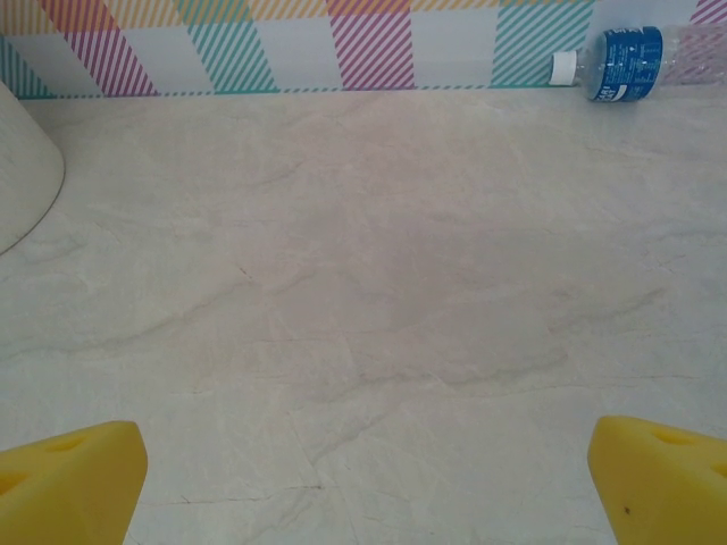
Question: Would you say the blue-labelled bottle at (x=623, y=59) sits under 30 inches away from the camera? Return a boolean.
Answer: True

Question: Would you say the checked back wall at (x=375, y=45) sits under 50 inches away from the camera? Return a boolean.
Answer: True

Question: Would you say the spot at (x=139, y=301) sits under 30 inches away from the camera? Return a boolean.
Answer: True

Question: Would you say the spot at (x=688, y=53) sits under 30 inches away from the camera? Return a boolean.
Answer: True

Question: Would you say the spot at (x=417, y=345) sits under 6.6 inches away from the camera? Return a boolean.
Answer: False

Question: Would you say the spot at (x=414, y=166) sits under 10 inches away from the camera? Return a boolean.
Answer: False

